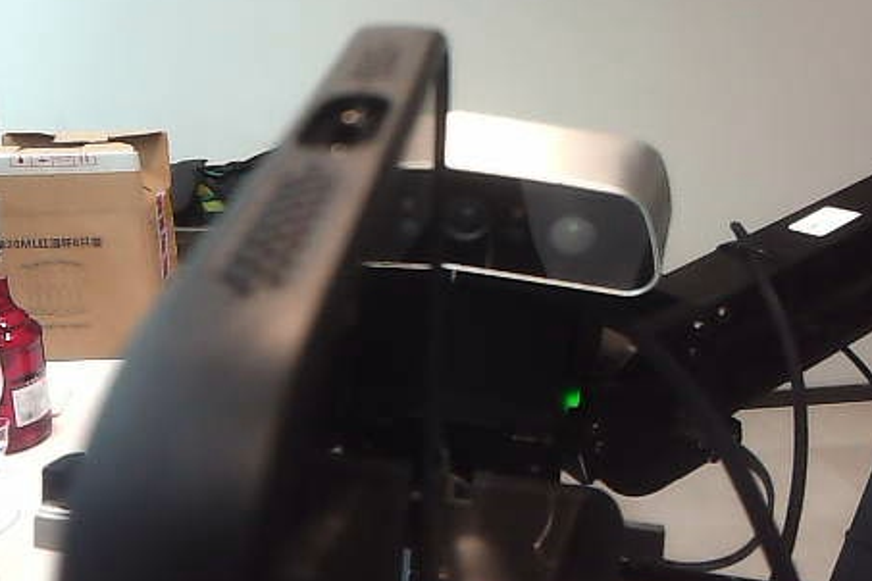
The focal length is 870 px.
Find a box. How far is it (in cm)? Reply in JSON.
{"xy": [89, 251], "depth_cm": 116.7}
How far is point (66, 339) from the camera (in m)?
1.200
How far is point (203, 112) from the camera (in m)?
1.757
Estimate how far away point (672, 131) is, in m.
1.816
